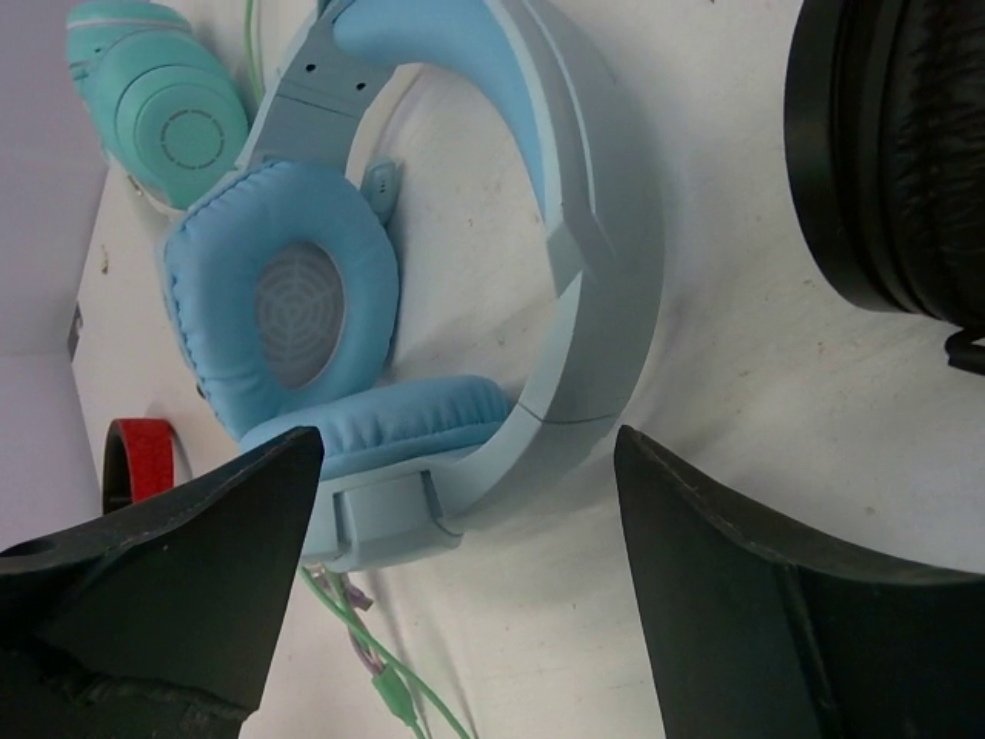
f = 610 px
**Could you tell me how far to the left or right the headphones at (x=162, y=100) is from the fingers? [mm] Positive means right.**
-168

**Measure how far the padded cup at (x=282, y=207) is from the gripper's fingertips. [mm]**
127

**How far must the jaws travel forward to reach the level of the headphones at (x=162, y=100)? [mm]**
227

